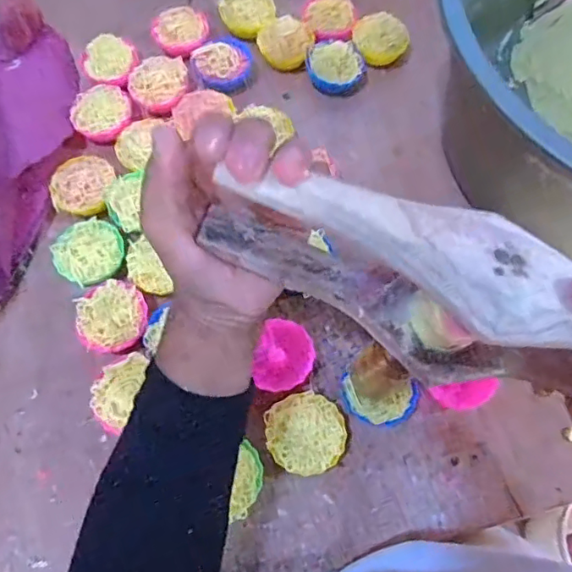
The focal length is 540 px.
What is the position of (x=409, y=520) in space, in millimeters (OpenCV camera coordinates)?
(95, 181, 415)

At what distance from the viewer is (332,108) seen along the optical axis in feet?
1.92

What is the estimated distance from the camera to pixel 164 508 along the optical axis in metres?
0.31

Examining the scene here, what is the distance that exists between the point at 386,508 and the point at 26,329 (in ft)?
1.11

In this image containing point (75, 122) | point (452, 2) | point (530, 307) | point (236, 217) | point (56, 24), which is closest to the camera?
point (530, 307)

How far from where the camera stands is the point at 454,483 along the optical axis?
42.7 centimetres

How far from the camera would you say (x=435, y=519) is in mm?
415

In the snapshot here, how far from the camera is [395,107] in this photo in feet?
1.92

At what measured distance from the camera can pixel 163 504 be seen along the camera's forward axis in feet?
1.02

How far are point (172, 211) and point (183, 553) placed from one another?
19.6cm

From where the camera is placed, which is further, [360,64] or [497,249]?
[360,64]

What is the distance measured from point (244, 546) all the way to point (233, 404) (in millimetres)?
146

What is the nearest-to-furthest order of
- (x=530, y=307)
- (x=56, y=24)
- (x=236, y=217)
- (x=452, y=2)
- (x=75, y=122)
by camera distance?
(x=530, y=307)
(x=236, y=217)
(x=452, y=2)
(x=75, y=122)
(x=56, y=24)

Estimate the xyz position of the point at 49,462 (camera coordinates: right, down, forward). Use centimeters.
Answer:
(-19.0, 14.2, 43.2)

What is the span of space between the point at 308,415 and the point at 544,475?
0.20 meters

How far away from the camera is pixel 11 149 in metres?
0.52

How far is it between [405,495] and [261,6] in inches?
19.97

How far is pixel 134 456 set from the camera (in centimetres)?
31.0

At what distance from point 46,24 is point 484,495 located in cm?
64.4

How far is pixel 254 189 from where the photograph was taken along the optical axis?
0.778 ft

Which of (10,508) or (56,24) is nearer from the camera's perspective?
(10,508)

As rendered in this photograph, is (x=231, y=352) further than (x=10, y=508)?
No

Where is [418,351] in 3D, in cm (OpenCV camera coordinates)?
(7.0, 3.5, 28.5)
